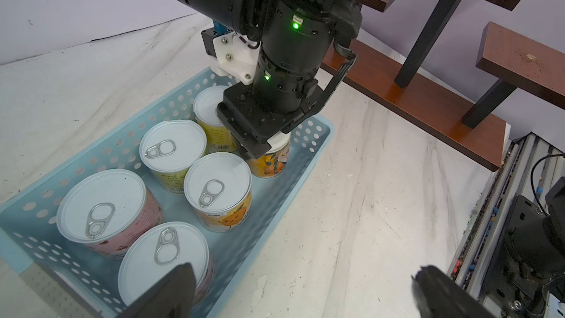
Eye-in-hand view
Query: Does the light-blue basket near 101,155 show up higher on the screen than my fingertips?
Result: Yes
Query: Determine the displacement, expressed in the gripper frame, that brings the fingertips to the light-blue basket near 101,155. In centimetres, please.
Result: Left by 23.1 centimeters, down by 3.6 centimeters and forward by 16.5 centimeters
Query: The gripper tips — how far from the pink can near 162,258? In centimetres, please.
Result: Roughly 19.4 centimeters
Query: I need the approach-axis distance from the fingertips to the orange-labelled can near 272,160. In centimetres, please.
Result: Roughly 21.2 centimeters
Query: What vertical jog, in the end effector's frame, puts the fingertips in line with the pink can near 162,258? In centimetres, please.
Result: Down by 10.1 centimeters
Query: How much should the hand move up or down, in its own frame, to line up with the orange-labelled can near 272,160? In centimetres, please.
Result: Down by 6.9 centimeters
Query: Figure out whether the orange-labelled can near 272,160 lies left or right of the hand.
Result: Left
